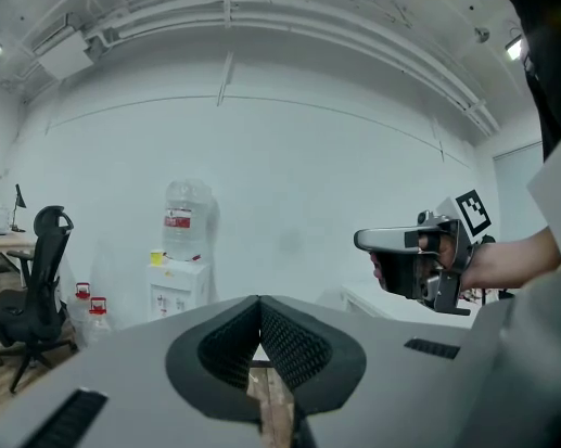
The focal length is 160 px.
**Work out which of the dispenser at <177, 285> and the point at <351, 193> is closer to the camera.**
the dispenser at <177, 285>

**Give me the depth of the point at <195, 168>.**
40.2 inches

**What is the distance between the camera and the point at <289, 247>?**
44.2 inches

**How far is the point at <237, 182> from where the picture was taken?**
42.2 inches

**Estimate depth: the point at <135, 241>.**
36.4 inches

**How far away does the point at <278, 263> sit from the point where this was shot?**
43.6 inches

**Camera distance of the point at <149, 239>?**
37.3 inches

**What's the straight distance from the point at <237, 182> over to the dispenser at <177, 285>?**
29.4 inches

